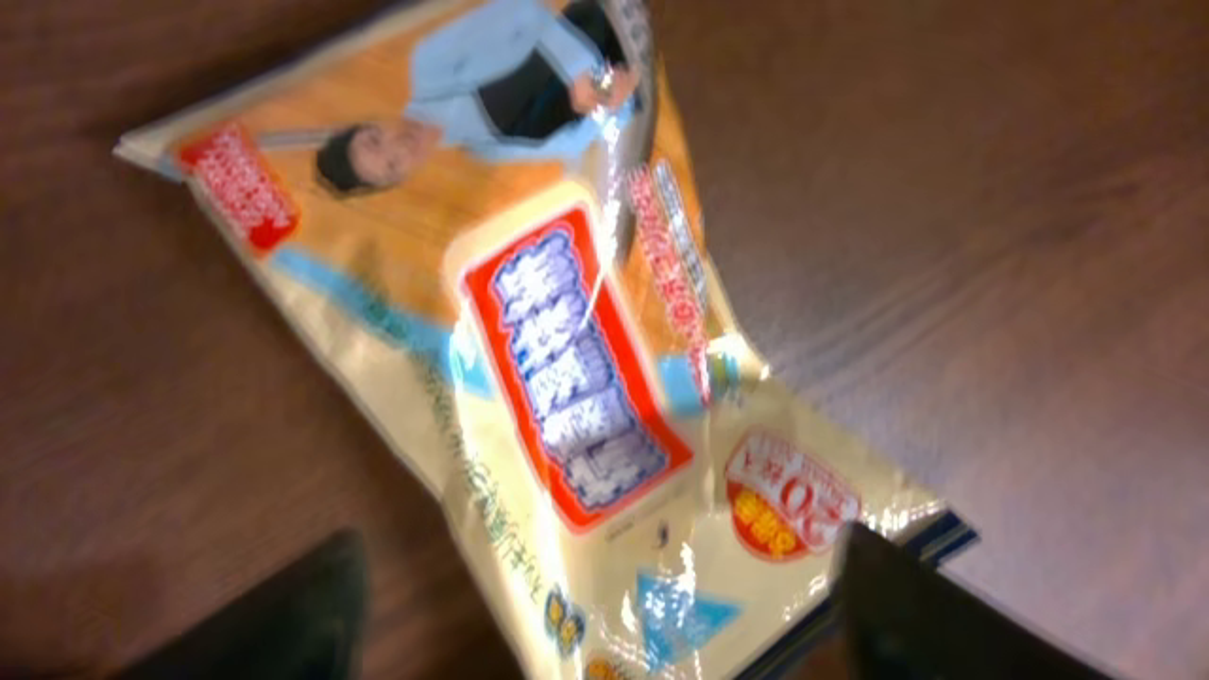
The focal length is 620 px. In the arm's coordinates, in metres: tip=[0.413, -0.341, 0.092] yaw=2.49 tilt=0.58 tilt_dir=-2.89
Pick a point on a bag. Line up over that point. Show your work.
Bag: pixel (439, 178)
Spot straight below the gripper: (507, 471)
Offset right in the picture ≈ -0.018 m
Offset up in the picture ≈ 0.070 m
Picture right, in the arm's axes = (cos(yaw), sin(yaw)) = (cos(2.49), sin(2.49)) = (-0.795, 0.606)
Picture up, in the arm's axes = (-sin(yaw), cos(yaw)) = (-0.606, -0.795)
Move = offset right × picture right + offset up × picture up = -0.018 × (-0.795, 0.606) + 0.070 × (-0.606, -0.795) = (-0.028, -0.067) m
New position = tip + move = (0.413, -0.341) + (-0.028, -0.067) = (0.385, -0.408) m
Length of the move = √((-0.028)² + (-0.067)²) = 0.073 m
Lined up before the move (within 0.02 m)? 0.073 ≥ 0.02, so no
